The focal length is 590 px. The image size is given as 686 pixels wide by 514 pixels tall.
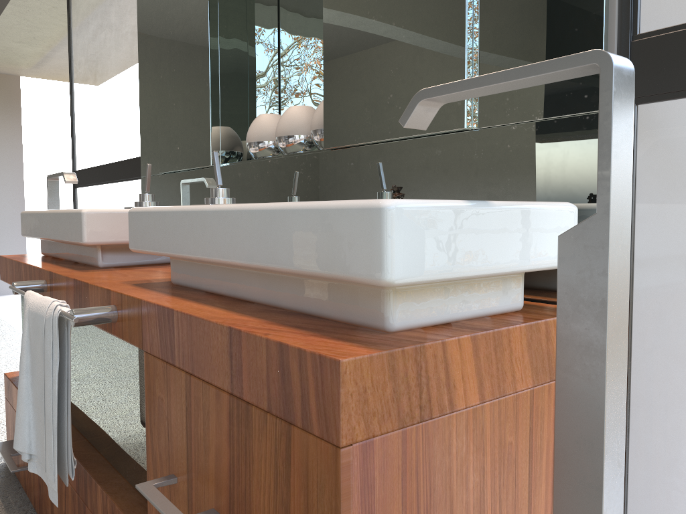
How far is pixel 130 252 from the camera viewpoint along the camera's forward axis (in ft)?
5.10

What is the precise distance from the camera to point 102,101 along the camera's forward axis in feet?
15.1

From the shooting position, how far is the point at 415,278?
60 centimetres

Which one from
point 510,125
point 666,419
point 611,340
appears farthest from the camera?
point 666,419

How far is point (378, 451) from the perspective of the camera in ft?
1.91

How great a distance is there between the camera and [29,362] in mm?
1202

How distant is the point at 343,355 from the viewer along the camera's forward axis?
0.56 meters

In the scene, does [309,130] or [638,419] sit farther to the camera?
[638,419]

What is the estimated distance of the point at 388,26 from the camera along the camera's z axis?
1.12m

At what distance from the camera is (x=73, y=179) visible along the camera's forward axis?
2.01m

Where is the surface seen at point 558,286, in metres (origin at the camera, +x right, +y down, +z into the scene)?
(0.21, 0.03, 0.57)

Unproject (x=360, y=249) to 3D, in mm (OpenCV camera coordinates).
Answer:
(18, -2, 610)

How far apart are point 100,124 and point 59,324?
12.8 feet

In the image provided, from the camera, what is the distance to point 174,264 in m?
1.11

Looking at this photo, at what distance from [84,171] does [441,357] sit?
289 centimetres

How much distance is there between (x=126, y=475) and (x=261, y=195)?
2.38 feet

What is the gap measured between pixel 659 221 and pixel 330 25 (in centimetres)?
429

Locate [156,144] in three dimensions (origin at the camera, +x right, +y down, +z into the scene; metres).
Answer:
(-0.66, -0.38, 2.09)

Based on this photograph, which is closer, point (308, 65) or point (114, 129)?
point (308, 65)

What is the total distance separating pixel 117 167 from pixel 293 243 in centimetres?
222

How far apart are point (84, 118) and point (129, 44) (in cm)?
303

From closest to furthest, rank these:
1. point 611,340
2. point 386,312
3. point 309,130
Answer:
1. point 611,340
2. point 386,312
3. point 309,130
